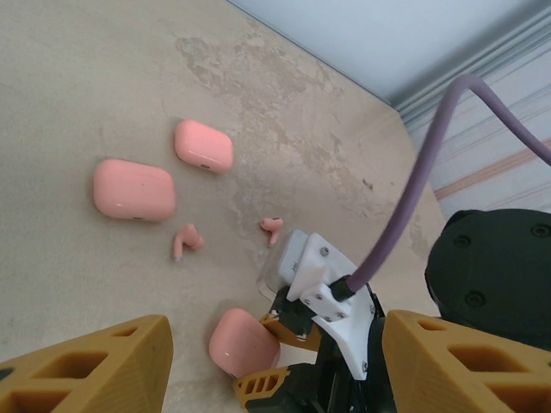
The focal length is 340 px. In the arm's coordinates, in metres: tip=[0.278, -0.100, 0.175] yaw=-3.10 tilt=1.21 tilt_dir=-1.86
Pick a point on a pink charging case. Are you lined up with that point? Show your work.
Pink charging case: at (131, 191)
Where the gripper would land if lowered vertically: (89, 387)
Offset right in the image ≈ -0.017 m (measured in the arm's xy plane; from this camera angle, the point appears right of the landing spot)
Offset up in the image ≈ 0.122 m
Image right, in the arm's axes = (cos(yaw), sin(yaw)) = (cos(-3.10), sin(-3.10)) = (-0.999, -0.042)
Image up, in the arm's axes = (-sin(yaw), cos(yaw)) = (0.042, -0.999)
Move = offset right · image right + offset up · image up = -0.017 · (-0.999, -0.042) + 0.122 · (0.042, -0.999) = (0.022, -0.121) m
Goal = tip + move = (0.278, -0.100) + (0.022, -0.121) = (0.300, -0.221) m
Distance to move = √(0.022² + (-0.121)²) = 0.123 m
Lined up (within 0.02 m)? 0.123 ≥ 0.02, so no
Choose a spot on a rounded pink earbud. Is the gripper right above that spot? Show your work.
Rounded pink earbud: at (190, 237)
Where the gripper would land if lowered vertically: (89, 387)
Offset right in the image ≈ 0.040 m
Offset up in the image ≈ 0.109 m
Image right, in the arm's axes = (cos(yaw), sin(yaw)) = (cos(-3.10), sin(-3.10)) = (-0.999, -0.042)
Image up, in the arm's axes = (-sin(yaw), cos(yaw)) = (0.042, -0.999)
Move = offset right · image right + offset up · image up = 0.040 · (-0.999, -0.042) + 0.109 · (0.042, -0.999) = (-0.035, -0.111) m
Goal = tip + move = (0.278, -0.100) + (-0.035, -0.111) = (0.243, -0.211) m
Distance to move = √((-0.035)² + (-0.111)²) = 0.116 m
Lined up (within 0.02 m)? 0.116 ≥ 0.02, so no
